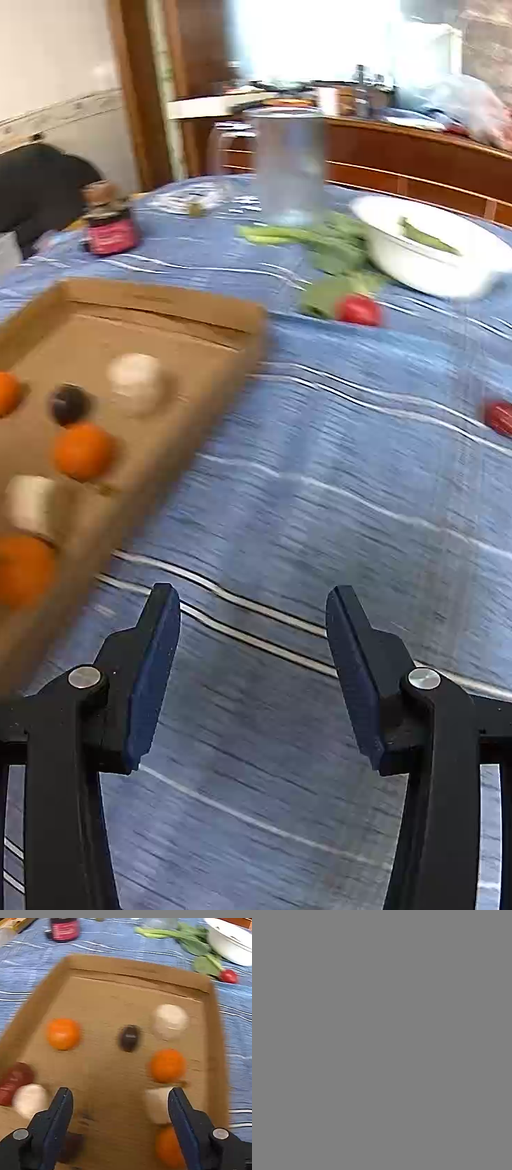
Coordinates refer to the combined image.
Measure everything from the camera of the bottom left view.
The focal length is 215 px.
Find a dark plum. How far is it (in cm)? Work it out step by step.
Pixel: (130, 1038)
Opposite edges: (127, 1051), (130, 1025)
Size in pixels = sqrt((130 - 127)^2 + (1051 - 1025)^2) = 26 px
Real size: about 2.7 cm
Distance from the camera = focal length * real size / size in pixels = 215 * 2.7 / 26 = 22.3 cm
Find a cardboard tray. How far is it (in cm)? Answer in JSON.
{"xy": [221, 1045], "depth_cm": 19.8}
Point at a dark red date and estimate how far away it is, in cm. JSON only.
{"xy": [13, 1083], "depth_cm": 16.5}
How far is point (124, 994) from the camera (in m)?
0.282
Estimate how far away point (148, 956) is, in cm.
34.3
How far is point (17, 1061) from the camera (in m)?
0.205
